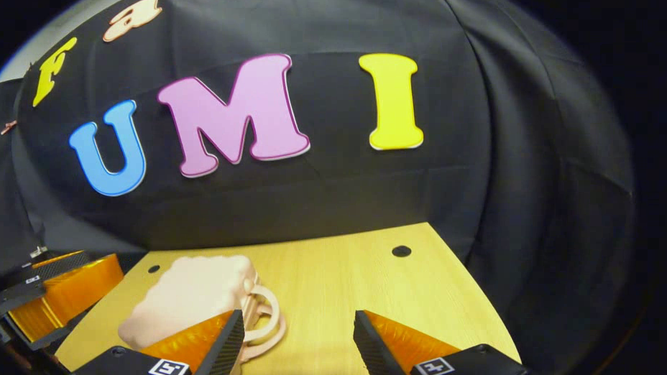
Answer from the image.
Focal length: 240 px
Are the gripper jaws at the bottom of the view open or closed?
Open

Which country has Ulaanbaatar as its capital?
Mongolia

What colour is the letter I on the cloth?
The letter I is yellow.

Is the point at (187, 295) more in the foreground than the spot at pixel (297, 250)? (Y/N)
Y

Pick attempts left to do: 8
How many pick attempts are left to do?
There are 8 pick attempts left.

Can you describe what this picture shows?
A gripper with orange fingers faces a light wooden table holding a pale pink object with handles, in front of a black cloth decorated with colourful letters.

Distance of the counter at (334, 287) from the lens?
0.508 m

